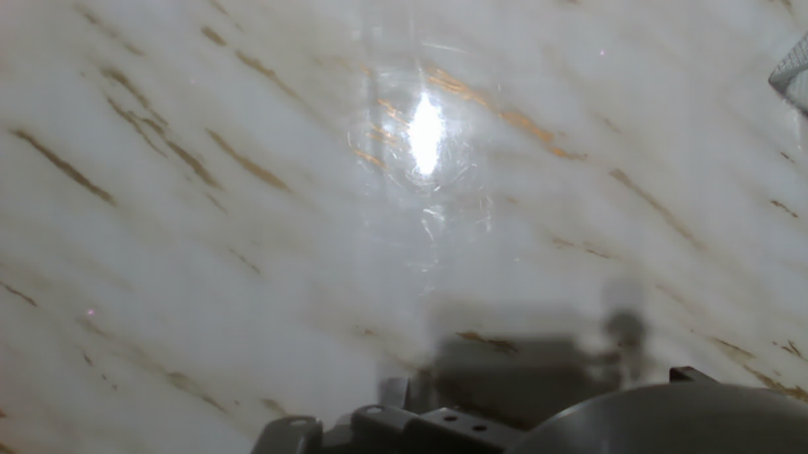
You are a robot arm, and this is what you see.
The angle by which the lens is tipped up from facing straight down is 3 deg.
